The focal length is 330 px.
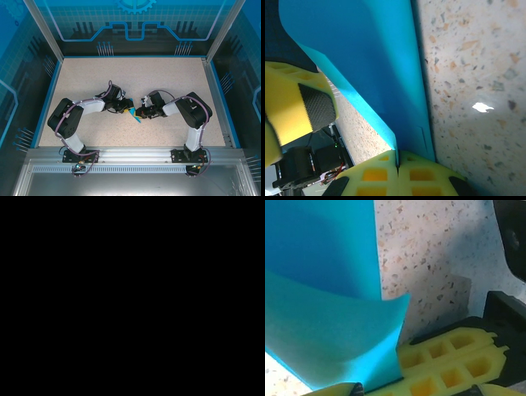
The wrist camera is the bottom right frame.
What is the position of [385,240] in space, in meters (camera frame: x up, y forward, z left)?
(0.022, 0.128, 0.004)

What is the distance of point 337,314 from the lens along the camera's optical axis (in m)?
0.120

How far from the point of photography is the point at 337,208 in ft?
0.355

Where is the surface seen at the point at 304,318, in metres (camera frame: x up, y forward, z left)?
(-0.007, 0.112, 0.030)

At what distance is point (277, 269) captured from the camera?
4.02 inches

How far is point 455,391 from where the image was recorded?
0.404 feet

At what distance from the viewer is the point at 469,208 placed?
6.23 inches

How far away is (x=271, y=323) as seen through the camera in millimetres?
106

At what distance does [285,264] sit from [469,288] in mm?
110

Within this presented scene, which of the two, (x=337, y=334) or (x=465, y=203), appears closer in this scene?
(x=337, y=334)

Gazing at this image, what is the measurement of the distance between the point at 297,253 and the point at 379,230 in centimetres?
3.4

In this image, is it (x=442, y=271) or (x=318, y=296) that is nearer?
(x=318, y=296)

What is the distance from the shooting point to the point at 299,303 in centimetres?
11.0

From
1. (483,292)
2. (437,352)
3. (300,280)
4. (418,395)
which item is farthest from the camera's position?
(483,292)

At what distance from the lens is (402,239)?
0.442 ft

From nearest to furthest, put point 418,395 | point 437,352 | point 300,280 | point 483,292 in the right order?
point 300,280 < point 418,395 < point 437,352 < point 483,292

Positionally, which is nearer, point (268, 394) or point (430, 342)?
point (268, 394)

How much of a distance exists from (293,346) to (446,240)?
0.084 meters

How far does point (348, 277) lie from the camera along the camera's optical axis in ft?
0.396

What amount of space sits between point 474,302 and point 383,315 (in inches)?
3.18

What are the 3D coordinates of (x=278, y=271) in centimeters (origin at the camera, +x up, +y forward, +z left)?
(0.8, 10.2, 3.6)

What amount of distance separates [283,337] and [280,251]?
0.092ft
